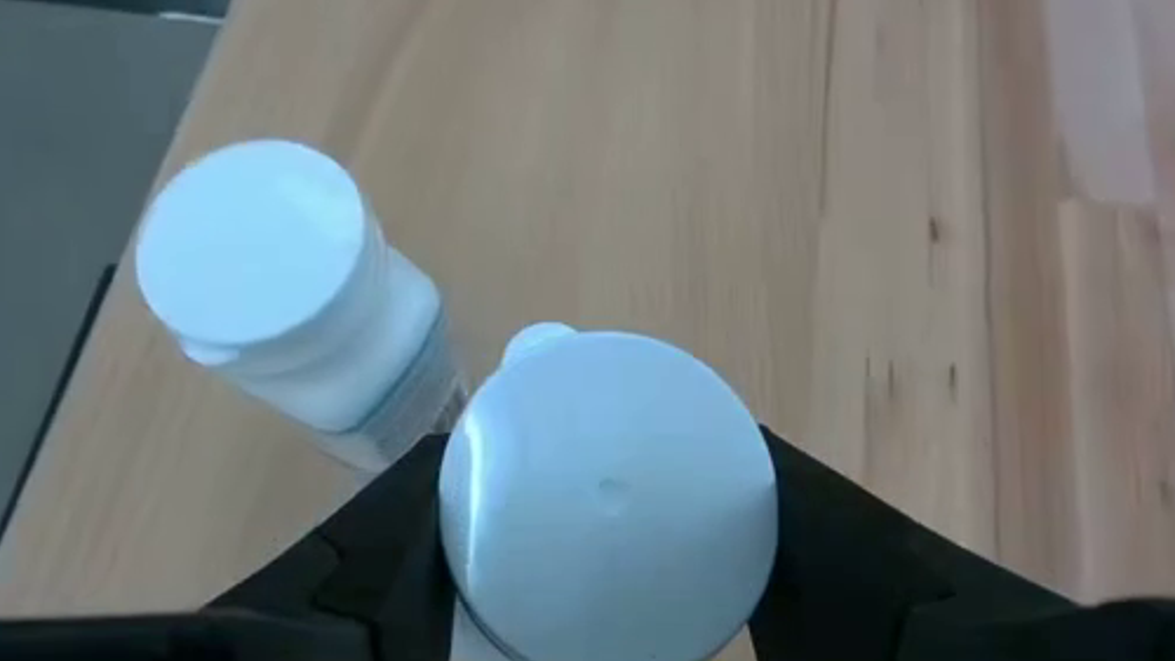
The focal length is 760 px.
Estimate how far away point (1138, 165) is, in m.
0.376
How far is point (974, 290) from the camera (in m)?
0.357
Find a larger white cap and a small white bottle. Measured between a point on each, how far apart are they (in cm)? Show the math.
Larger white cap: pixel (607, 485), depth ≈ 8.9 cm
Small white bottle: pixel (283, 292), depth ≈ 11.4 cm
Gap across the image ≈ 5.2 cm
Depth gap = 11.4 − 8.9 = 2.5 cm
Total distance = √(gap across the image² + depth gap²) = √(5.2² + 2.5²) = 5.8 cm
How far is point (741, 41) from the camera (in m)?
0.238
